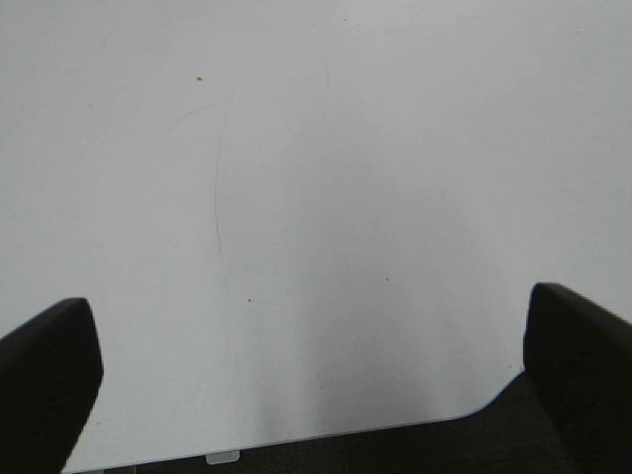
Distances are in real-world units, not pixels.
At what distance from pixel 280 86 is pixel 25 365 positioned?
0.34 meters

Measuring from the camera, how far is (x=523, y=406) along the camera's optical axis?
12.40 inches

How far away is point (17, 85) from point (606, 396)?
1.481 feet

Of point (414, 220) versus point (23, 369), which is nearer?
point (23, 369)

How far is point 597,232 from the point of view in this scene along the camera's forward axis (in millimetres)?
352

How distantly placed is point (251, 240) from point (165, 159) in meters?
0.09

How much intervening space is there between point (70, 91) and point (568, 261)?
38.0 centimetres

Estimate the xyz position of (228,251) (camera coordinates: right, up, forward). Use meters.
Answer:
(-0.058, -0.009, 0.356)

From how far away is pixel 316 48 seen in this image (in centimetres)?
41.8

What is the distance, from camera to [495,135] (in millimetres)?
382

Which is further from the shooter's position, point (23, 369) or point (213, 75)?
point (213, 75)

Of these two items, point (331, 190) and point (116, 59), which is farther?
point (116, 59)

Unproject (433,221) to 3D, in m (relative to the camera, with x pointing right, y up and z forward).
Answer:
(0.079, 0.010, 0.359)

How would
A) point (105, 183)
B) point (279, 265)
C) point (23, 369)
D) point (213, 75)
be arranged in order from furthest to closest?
point (213, 75), point (105, 183), point (279, 265), point (23, 369)

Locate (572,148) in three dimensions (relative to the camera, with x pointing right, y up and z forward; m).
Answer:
(0.180, 0.062, 0.375)

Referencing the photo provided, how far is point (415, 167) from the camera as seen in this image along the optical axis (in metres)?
0.38

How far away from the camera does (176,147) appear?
0.39 metres

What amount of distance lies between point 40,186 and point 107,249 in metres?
0.07

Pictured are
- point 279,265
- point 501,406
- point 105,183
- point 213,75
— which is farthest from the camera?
point 213,75

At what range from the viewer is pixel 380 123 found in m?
0.39

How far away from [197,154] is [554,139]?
0.26 metres

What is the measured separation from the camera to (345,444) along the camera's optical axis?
1.029 feet

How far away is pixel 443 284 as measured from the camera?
34.3 cm
